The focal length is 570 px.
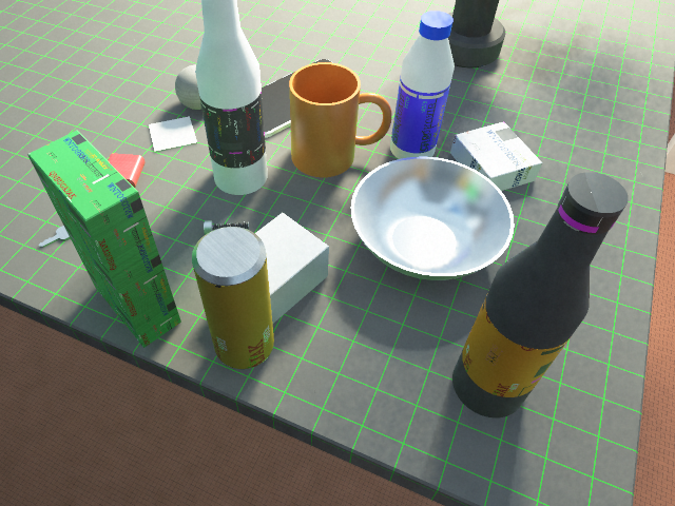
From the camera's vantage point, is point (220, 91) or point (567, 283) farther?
point (220, 91)

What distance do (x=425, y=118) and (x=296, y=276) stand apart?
233 millimetres

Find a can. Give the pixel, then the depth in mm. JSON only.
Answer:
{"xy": [235, 295], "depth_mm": 398}

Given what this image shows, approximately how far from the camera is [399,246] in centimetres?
57.7

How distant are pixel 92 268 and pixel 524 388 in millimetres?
358

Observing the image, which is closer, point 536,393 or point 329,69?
point 536,393

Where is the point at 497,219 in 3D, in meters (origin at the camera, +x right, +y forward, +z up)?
(0.154, 0.566, 0.032)

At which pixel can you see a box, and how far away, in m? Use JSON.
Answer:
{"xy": [109, 233], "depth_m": 0.385}

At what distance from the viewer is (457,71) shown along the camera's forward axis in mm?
772

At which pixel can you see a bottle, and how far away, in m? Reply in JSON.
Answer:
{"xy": [423, 89], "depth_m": 0.581}

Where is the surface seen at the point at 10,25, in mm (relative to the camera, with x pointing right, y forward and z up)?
(-484, 812, 336)

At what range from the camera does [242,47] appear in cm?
50.0

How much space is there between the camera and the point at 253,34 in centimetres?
81.4

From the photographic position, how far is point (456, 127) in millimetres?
701

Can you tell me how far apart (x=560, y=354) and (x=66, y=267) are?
18.45 inches

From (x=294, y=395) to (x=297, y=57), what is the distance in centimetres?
49.3

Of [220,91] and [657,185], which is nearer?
[220,91]

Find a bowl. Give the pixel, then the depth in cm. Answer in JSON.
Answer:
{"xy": [431, 217], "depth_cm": 60.3}

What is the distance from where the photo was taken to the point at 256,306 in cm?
42.2

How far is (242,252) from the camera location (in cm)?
40.0

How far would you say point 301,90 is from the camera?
0.616m
